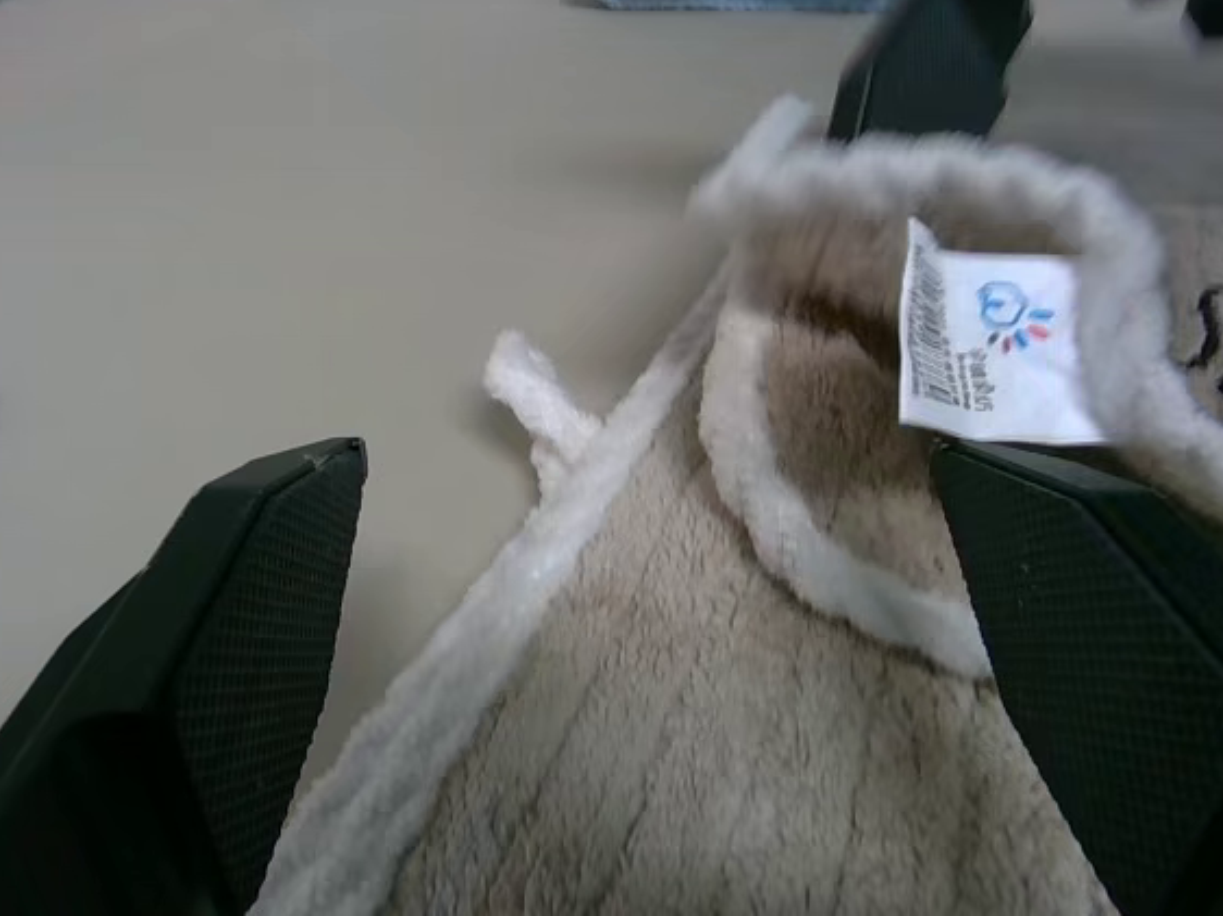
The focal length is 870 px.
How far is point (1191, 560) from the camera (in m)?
0.067
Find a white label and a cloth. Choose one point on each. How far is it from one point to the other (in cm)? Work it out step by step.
White label: at (978, 333), depth ≈ 11.7 cm
Cloth: at (734, 723), depth ≈ 11.9 cm
Offset in the image plane ≈ 6.3 cm
Depth offset = 11.9 − 11.7 = 0.2 cm
Total distance = √(offset in the image plane² + depth offset²) = √(6.3² + 0.2²) = 6.3 cm
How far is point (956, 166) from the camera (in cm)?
12.3
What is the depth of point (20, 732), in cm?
5.9
